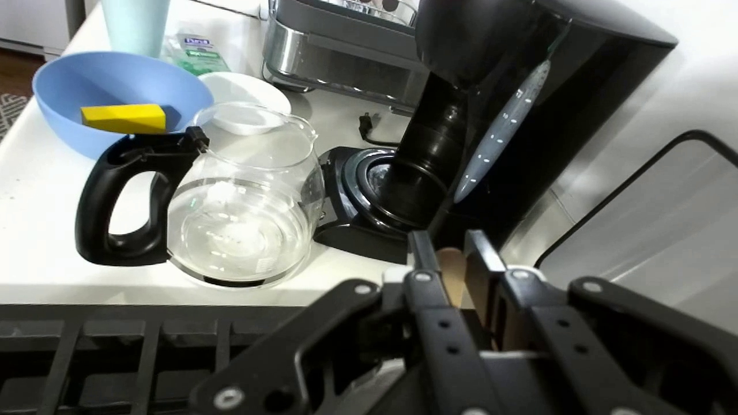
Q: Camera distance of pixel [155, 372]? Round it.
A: Its depth is about 0.30 metres.
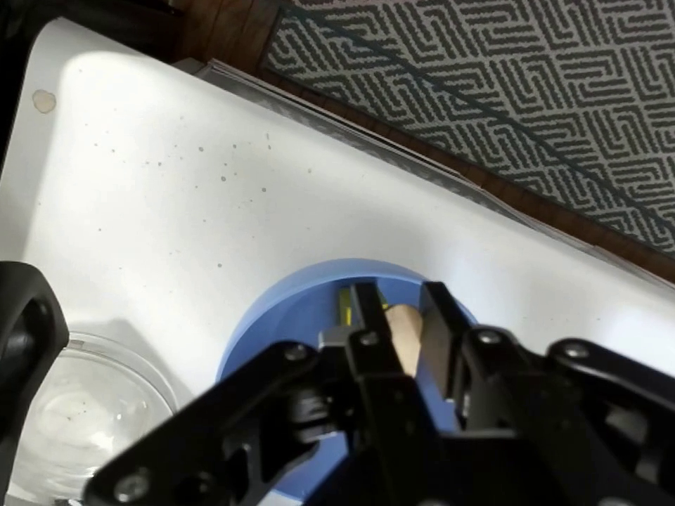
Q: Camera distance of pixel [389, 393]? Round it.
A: Its depth is about 0.10 metres.
